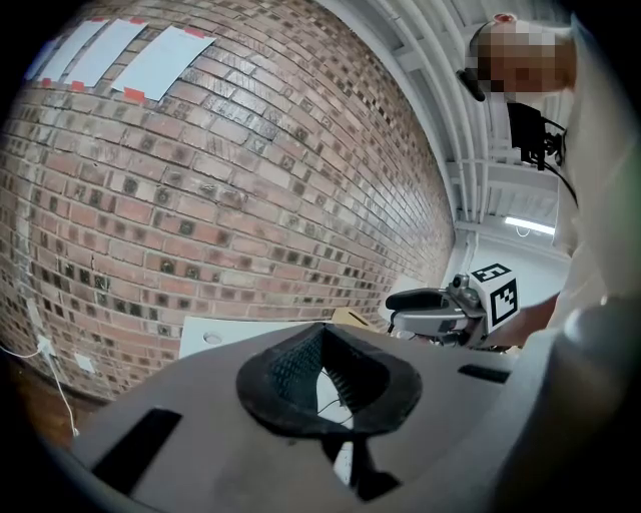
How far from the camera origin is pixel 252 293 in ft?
1.669

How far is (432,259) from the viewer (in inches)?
69.84

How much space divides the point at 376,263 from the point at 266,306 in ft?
2.254

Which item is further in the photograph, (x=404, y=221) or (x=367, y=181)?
(x=404, y=221)

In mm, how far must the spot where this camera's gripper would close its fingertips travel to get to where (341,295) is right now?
721

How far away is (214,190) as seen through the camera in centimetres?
36.0

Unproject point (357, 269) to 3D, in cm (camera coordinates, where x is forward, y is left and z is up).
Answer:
(82.0, -19.8, -9.6)

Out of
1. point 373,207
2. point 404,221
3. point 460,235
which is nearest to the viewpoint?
point 373,207

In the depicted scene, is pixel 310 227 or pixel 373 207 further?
pixel 373 207

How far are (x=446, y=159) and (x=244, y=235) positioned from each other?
9.049 ft

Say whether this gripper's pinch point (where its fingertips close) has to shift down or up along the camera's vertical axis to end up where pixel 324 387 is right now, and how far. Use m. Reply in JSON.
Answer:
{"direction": "down", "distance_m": 0.335}

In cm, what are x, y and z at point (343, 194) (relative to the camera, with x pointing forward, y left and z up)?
(63.1, -9.5, 24.9)

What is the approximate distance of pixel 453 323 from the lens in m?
0.149

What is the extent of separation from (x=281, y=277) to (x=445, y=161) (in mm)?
2270

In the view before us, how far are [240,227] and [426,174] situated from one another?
59.25 inches

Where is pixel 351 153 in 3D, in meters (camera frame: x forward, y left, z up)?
(0.597, -0.132, 0.438)

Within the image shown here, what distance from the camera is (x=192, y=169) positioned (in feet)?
1.008

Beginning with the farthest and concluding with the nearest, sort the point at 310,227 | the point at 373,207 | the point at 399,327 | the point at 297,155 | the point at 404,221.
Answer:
the point at 404,221
the point at 373,207
the point at 310,227
the point at 297,155
the point at 399,327

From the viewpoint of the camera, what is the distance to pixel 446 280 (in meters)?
2.828

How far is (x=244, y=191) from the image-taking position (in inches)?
16.15

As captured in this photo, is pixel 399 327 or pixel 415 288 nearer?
pixel 399 327

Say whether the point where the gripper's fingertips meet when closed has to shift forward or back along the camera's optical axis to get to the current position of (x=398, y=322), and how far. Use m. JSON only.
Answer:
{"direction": "forward", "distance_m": 0.072}

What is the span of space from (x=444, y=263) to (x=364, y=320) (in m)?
2.823

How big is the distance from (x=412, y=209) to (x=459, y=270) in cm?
294.1

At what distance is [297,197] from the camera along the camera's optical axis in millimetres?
518

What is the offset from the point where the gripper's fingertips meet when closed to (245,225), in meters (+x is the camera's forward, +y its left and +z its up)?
(0.330, 0.244, 0.135)

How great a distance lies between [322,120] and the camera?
0.476 m
